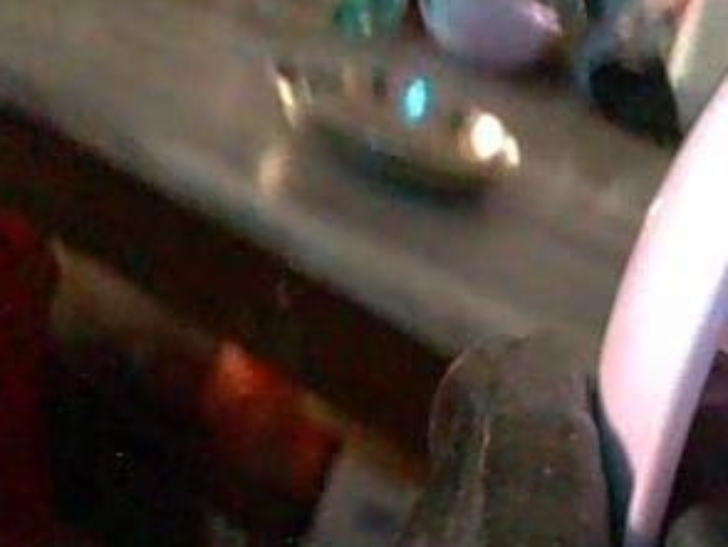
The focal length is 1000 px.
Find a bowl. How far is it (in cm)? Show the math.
Location: (494, 25)
Endpoints: (419, 1), (550, 45)
Size in the image = √((550 - 419)² + (45 - 1)²) = 138 px
Real size ≈ 12.8 cm
Distance = focal length × real size / size in the image = 1000 × 12.8 / 138 = 92.8 cm
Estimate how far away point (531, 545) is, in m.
0.061
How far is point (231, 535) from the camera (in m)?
1.174
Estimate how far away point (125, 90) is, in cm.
51.9
